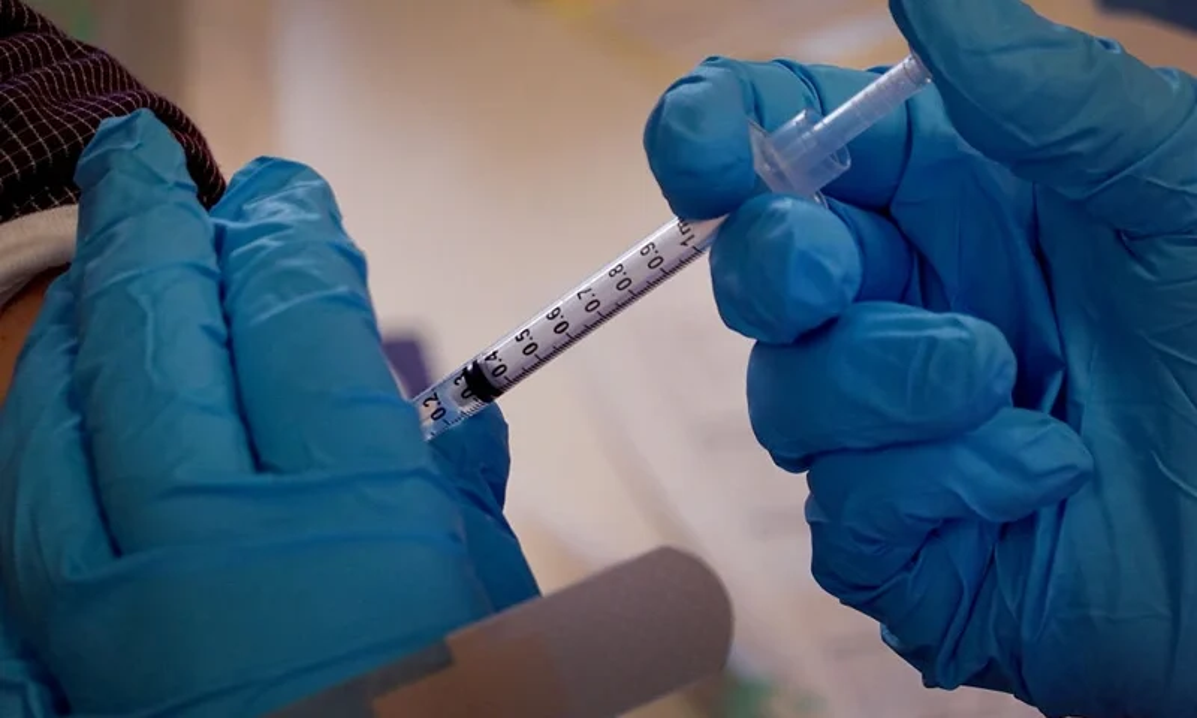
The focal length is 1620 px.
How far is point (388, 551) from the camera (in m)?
0.185
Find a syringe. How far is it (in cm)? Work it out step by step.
Location: (663, 253)
Edges: (421, 419), (923, 69)
Span in pixels = sqrt((923 - 421)^2 + (419 - 69)^2) = 612 px
True span: about 9.1 cm
Depth = focal length * true span / span in pixels = 1620 * 9.1 / 612 = 24.1 cm
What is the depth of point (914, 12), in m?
0.206
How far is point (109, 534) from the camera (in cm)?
19.1
